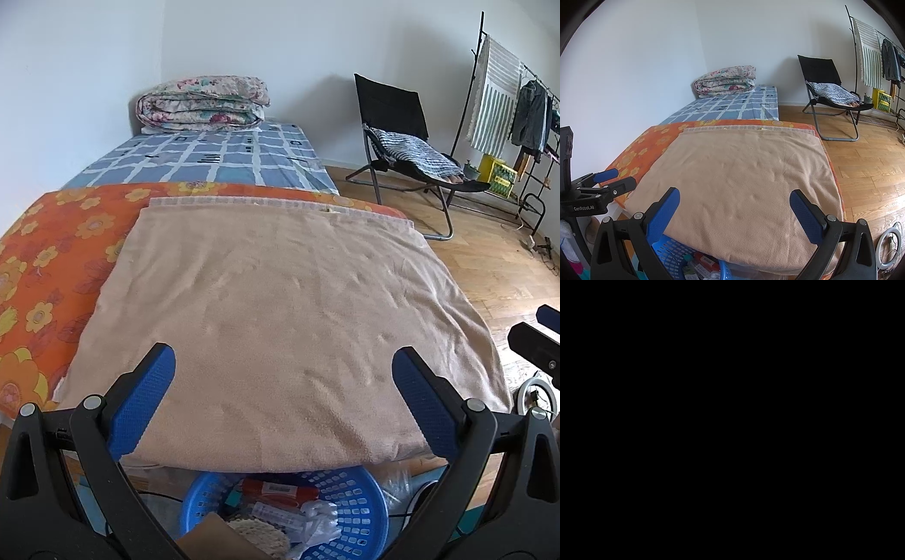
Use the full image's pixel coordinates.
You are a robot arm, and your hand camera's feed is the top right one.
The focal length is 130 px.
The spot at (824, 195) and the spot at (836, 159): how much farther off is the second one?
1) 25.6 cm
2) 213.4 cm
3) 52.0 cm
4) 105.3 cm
3
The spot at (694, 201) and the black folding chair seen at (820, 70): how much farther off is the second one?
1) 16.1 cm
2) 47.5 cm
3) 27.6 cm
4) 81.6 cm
4
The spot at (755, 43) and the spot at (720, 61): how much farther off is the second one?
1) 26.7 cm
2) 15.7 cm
1
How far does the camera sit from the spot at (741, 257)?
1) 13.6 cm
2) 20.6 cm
2
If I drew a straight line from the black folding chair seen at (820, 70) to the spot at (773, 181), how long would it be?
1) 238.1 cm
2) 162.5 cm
2
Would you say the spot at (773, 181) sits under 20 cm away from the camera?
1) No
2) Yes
1
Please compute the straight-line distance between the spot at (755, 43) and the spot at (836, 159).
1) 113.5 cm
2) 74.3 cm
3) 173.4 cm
3
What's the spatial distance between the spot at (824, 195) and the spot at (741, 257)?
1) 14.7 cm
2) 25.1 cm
2
